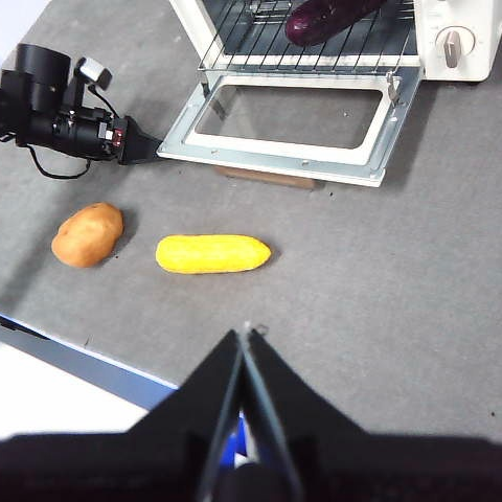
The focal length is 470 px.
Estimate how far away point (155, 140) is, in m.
0.63
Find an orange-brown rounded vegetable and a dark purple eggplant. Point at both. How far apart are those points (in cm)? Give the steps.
Orange-brown rounded vegetable: pixel (86, 237), depth ~ 57.0 cm
Dark purple eggplant: pixel (316, 20), depth ~ 50.1 cm
Difference in the image plane ~ 35.1 cm
Depth difference = 57.0 - 50.1 = 6.9 cm
Straight-line distance = sqrt(difference in the image plane**2 + depth difference**2) = sqrt(35.1**2 + 6.9**2) = 35.8 cm
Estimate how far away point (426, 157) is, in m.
0.51
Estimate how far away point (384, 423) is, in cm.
40.6
